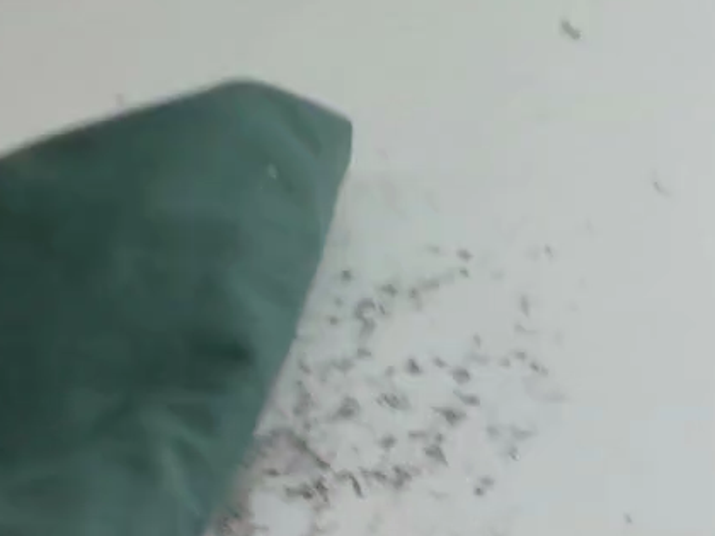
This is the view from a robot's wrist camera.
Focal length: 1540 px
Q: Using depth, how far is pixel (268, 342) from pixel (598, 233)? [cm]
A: 11.4 cm
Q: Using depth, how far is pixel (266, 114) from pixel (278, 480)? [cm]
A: 10.6 cm
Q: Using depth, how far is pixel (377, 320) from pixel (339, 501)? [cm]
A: 7.5 cm
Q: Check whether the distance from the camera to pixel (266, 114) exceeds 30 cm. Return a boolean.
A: true
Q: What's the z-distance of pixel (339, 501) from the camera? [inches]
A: 14.6 in
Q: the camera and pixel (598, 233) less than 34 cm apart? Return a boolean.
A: false
